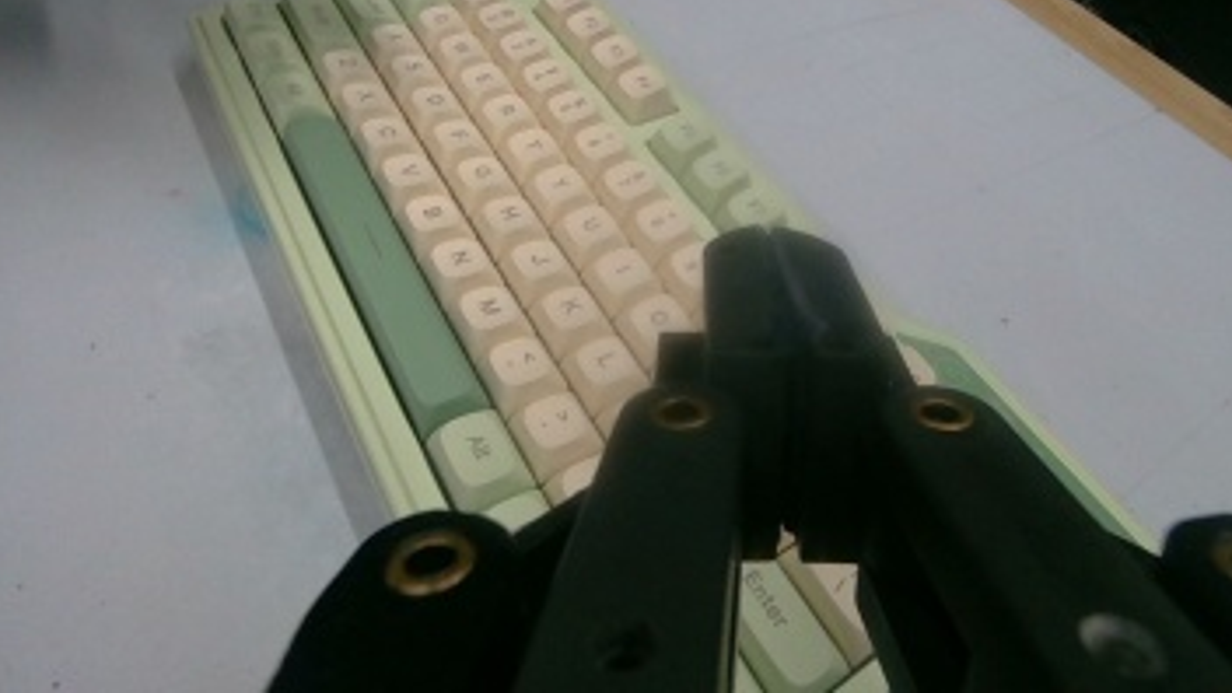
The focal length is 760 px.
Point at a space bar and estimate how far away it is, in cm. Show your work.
Location: (421, 351)
Edges: (347, 285), (406, 256)
Size in pixels = sqrt((406 - 347)^2 + (285 - 256)^2) = 66 px
Physical size: about 1.7 cm
Depth = focal length * physical size / size in pixels = 760 * 1.7 / 66 = 19.6 cm
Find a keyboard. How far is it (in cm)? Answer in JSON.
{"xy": [498, 176], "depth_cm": 22.9}
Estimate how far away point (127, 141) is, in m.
0.25
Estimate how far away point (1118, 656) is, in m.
0.05
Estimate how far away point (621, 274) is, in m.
0.21
